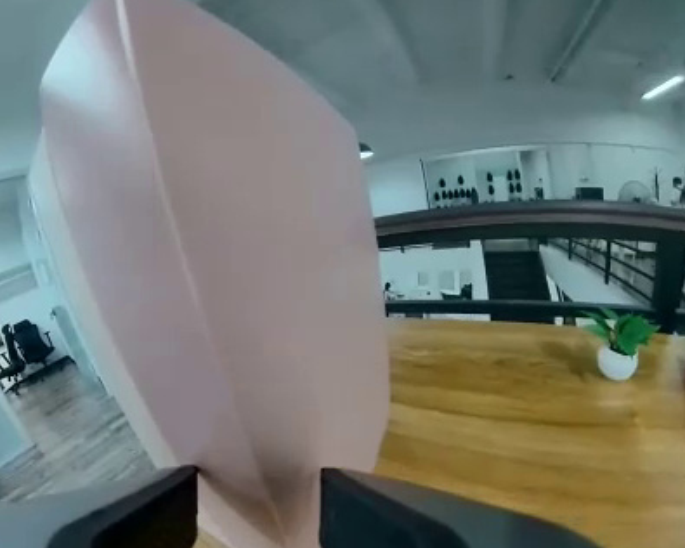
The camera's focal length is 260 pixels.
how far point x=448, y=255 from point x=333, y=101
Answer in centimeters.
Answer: 391.6 cm
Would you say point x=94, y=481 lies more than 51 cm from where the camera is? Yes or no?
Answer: Yes
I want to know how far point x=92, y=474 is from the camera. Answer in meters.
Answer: 0.789 m
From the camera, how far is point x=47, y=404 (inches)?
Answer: 58.7 in
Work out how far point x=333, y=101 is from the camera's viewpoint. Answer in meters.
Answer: 4.956 m
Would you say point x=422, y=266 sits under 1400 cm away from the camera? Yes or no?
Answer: Yes
